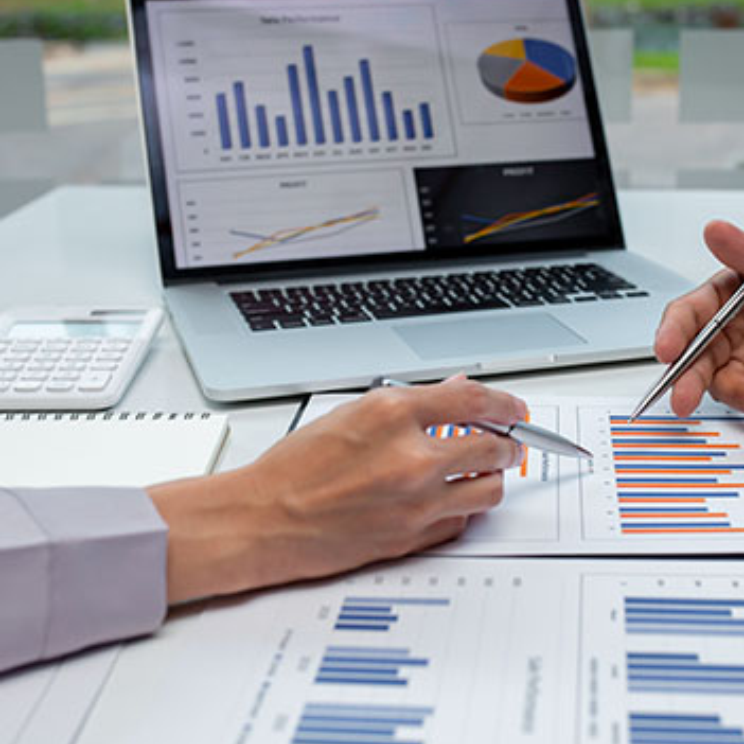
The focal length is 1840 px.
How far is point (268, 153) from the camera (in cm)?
117.0
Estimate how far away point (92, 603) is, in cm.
73.6
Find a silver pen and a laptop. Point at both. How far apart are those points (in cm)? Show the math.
Silver pen: at (514, 431), depth ≈ 83.7 cm
Laptop: at (382, 179), depth ≈ 119.1 cm
Gap in the image plane ≈ 17.0 cm
Depth gap = 119.1 - 83.7 = 35.4 cm
Distance = √(gap in the image plane² + depth gap²) = √(17.0² + 35.4²) = 39.3 cm
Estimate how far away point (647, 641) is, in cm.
73.0
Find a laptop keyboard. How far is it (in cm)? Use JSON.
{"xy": [429, 297], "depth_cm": 110.0}
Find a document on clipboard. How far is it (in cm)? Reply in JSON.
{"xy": [700, 484], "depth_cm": 85.3}
